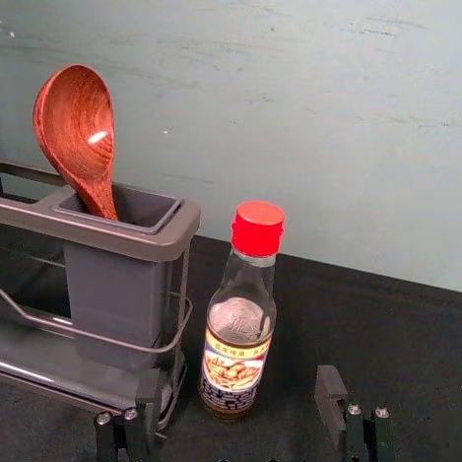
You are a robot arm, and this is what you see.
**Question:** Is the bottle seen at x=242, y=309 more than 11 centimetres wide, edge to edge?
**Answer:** no

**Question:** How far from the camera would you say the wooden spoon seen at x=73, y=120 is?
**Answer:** 23.0 centimetres

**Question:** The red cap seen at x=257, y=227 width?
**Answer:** 2.9 centimetres

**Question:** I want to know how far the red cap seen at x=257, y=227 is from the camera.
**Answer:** 21.5 centimetres

